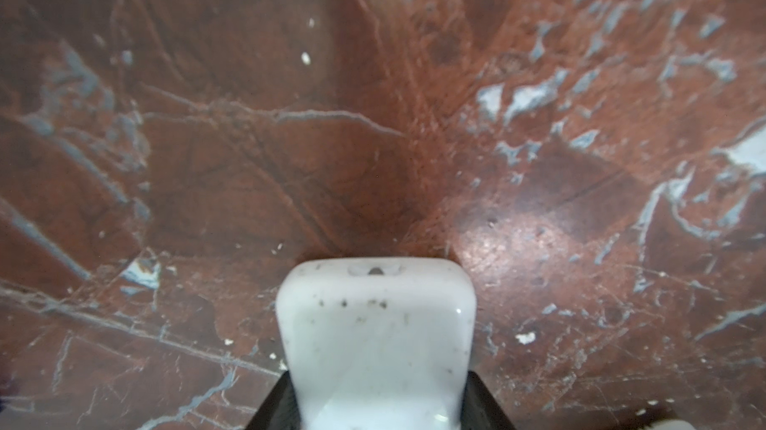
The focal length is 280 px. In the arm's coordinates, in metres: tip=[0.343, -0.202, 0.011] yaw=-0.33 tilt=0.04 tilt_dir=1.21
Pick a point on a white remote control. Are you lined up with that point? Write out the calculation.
White remote control: at (377, 325)
Spot straight below the gripper: (382, 390)
Gap right in the image ≈ -0.001 m
Gap up in the image ≈ 0.034 m
Image right, in the arm's axes = (cos(yaw), sin(yaw)) = (cos(-0.33), sin(-0.33)) = (0.946, -0.324)
Image up, in the arm's axes = (-sin(yaw), cos(yaw)) = (0.324, 0.946)
Move = gap right × image right + gap up × image up = -0.001 × (0.946, -0.324) + 0.034 × (0.324, 0.946) = (0.010, 0.032) m
Goal = tip + move = (0.343, -0.202) + (0.010, 0.032) = (0.353, -0.170) m
Distance to move = √(0.010² + 0.032²) = 0.034 m
Lined up (within 0.02 m)? 0.034 ≥ 0.02, so no
